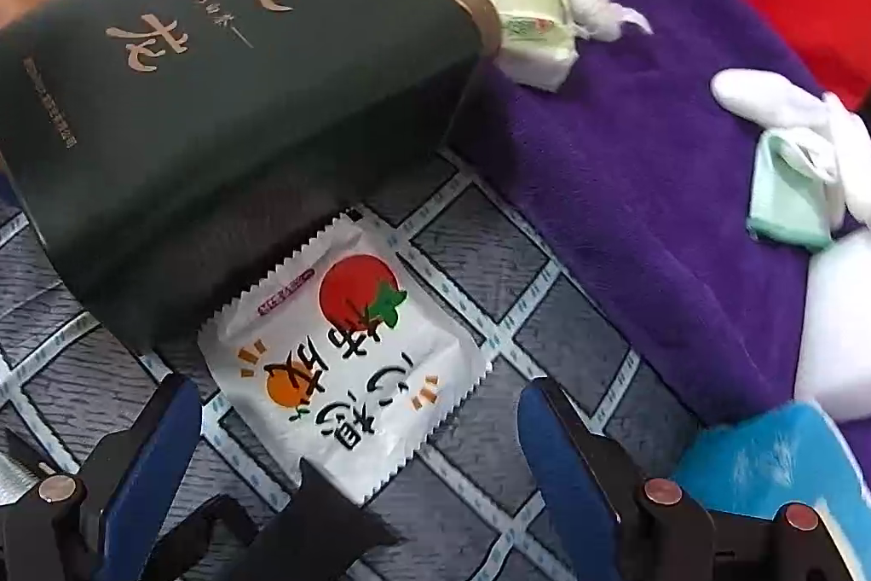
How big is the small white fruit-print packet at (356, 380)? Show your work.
Actual size ≈ 6.1 cm
Endpoints: (261, 281), (420, 446)
Apparent size = sqrt((420 - 261)^2 + (446 - 281)^2) = 229 px
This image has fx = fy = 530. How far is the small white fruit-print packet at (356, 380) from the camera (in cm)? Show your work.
Distance = focal length * actual size / apparent size = 530 * 6.1 / 229 = 14.1 cm
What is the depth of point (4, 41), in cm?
9.7
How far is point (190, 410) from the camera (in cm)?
10.1
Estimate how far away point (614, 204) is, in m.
0.14
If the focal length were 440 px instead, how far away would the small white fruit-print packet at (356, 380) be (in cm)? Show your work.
Distance = focal length * actual size / apparent size = 440 * 6.1 / 229 = 11.7 cm
